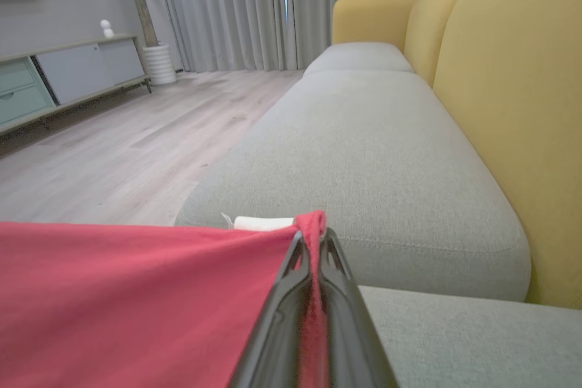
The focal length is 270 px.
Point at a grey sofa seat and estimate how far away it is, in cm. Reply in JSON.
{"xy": [358, 151], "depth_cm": 49.1}
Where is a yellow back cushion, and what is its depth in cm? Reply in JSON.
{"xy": [545, 82], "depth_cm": 39.5}
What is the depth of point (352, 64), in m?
1.301
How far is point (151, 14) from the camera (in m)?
2.739
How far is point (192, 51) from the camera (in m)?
3.210
